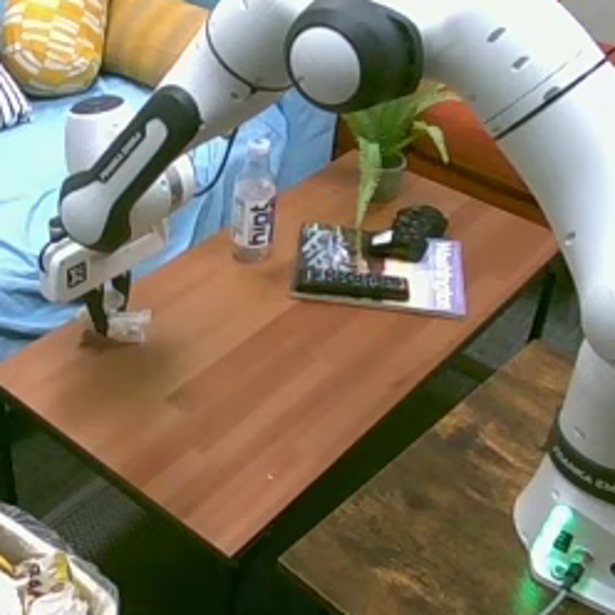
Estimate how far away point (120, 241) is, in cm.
111.4
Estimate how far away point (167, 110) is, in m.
1.000
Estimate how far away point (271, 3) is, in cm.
91.5
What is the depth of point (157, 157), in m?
1.029
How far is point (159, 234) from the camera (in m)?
1.357
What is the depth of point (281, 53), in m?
0.938
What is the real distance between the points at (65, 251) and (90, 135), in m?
0.160
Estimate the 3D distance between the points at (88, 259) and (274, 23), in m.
0.470
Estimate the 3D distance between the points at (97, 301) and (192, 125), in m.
0.409
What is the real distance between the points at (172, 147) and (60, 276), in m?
0.312
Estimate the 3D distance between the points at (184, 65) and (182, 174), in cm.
19.1
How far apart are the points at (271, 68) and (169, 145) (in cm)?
13.4
